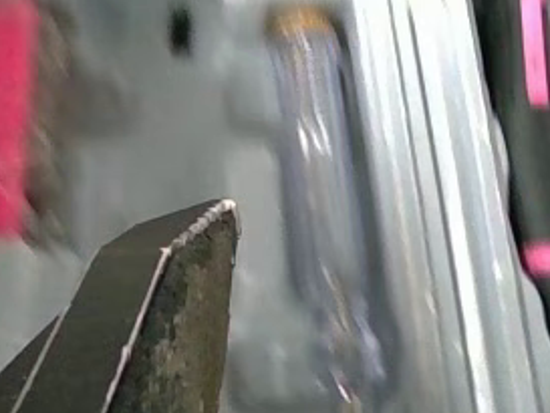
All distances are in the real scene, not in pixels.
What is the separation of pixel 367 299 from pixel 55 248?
0.051 m

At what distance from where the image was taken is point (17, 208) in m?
0.132

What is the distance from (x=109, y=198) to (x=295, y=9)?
0.048 meters

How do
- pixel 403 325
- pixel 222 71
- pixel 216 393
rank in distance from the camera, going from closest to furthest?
pixel 216 393, pixel 403 325, pixel 222 71

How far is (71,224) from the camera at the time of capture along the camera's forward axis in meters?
0.137

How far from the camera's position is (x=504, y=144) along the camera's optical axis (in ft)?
0.456

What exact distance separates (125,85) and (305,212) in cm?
4.5

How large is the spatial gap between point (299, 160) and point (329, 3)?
0.031 metres

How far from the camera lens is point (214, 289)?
96 mm

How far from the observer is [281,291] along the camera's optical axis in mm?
132

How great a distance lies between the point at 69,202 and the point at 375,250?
0.171ft

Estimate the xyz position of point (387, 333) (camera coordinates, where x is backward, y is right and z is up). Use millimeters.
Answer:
(-127, 18, -20)

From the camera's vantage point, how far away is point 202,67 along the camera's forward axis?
0.503 ft

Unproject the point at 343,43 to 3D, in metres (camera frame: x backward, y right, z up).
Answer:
(-0.145, 0.013, 0.030)

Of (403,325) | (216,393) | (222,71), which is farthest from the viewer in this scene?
(222,71)

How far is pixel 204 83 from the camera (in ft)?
0.498

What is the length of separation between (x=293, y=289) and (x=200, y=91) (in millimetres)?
44

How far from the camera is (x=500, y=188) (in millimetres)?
134

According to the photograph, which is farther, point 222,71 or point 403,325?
point 222,71

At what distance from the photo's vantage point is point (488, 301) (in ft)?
0.415

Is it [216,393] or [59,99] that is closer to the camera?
[216,393]

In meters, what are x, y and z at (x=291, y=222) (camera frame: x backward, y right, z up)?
(-0.136, 0.003, -0.003)
